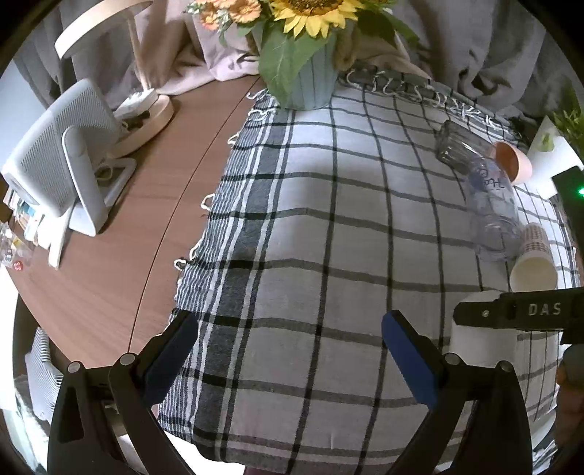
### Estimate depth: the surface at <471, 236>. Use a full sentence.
The distance from the camera to the surface at <471, 236> is 202 mm.

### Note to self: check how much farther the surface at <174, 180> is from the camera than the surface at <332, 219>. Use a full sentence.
The extra depth of the surface at <174, 180> over the surface at <332, 219> is 44 mm.

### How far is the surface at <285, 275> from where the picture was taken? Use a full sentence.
The surface at <285, 275> is at a depth of 196 mm.

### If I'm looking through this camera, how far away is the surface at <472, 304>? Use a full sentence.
In this image, the depth of the surface at <472, 304> is roughly 123 mm.

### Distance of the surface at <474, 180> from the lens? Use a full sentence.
The distance from the camera to the surface at <474, 180> is 186 mm.

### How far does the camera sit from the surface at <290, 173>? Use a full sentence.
In this image, the depth of the surface at <290, 173> is roughly 245 mm.

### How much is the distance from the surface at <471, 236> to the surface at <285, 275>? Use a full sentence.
Measured in 3D, the distance from the surface at <471, 236> to the surface at <285, 275> is 223 mm.

